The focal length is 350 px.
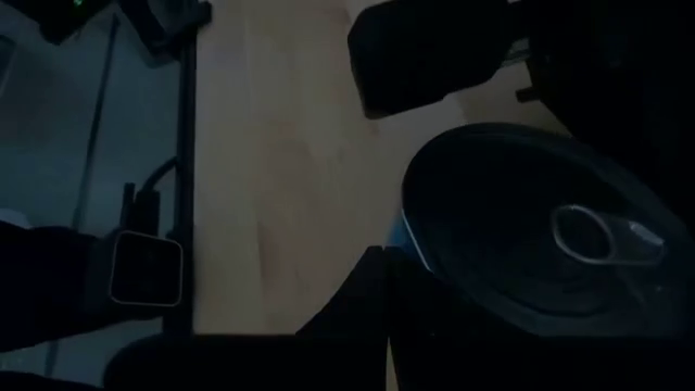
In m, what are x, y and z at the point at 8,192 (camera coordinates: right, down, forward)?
(-1.929, -0.026, 1.979)

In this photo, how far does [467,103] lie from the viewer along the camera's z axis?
18.7 centimetres

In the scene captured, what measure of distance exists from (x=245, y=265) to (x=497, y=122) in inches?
6.58

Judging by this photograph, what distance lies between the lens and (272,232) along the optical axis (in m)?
0.220

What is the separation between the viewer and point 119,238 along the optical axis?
0.203 meters

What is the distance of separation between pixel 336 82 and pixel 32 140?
2685 mm

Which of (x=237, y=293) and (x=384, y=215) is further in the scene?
(x=237, y=293)

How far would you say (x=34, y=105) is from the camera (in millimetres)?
2258

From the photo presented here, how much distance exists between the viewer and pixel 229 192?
0.248 meters

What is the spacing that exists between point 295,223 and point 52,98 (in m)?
2.747

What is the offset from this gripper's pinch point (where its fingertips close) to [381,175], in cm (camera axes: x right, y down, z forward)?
(0.8, -3.1, 8.9)

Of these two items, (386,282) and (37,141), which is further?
(37,141)

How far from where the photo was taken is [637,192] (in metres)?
0.112

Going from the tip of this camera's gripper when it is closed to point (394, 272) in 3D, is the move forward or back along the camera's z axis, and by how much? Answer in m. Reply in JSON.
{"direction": "back", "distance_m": 0.026}

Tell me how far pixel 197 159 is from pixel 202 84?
0.077m

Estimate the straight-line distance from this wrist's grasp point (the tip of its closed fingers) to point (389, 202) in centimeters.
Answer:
8.3

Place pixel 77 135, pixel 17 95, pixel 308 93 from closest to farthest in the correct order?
pixel 308 93 < pixel 77 135 < pixel 17 95

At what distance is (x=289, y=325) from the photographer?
0.636ft

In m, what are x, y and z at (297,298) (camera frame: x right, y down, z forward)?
(-0.029, 0.056, 0.197)

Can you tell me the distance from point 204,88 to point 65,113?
7.714ft

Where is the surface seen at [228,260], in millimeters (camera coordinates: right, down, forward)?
(-78, 41, 229)

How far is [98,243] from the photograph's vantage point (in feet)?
0.677

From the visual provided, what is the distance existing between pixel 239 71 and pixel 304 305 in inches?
7.93

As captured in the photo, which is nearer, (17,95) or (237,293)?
(237,293)

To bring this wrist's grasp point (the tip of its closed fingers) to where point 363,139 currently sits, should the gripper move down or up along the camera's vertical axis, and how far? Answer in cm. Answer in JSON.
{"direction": "up", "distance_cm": 5.3}

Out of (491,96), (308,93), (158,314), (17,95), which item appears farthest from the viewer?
(17,95)

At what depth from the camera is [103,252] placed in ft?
0.659
